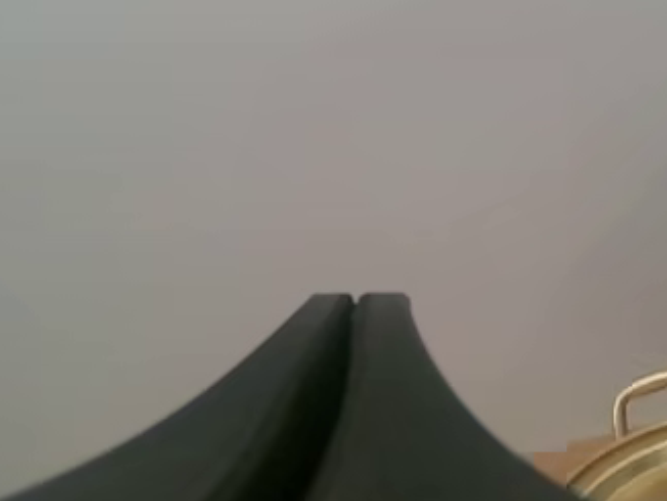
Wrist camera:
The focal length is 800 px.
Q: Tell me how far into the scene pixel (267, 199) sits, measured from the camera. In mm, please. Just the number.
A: 503
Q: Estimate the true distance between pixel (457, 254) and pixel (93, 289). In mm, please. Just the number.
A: 234
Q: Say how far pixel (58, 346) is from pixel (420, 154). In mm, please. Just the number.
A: 271
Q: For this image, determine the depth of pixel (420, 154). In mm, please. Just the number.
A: 479
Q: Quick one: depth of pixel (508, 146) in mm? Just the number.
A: 469
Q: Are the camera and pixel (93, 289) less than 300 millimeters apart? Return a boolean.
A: False
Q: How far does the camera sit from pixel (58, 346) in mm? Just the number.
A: 560
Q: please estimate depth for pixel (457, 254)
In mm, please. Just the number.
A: 497
